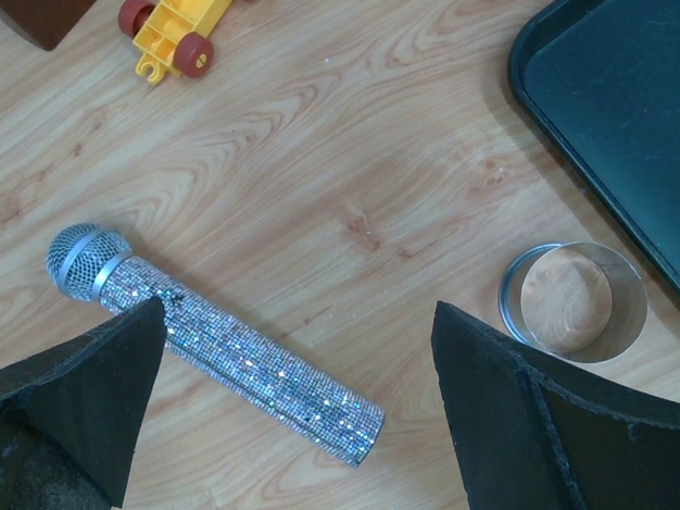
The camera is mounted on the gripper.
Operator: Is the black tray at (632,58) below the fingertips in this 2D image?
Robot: no
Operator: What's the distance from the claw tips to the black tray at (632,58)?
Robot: 28.6 cm
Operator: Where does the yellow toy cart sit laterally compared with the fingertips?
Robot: 8.5 cm left
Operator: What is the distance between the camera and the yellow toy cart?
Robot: 30.4 cm
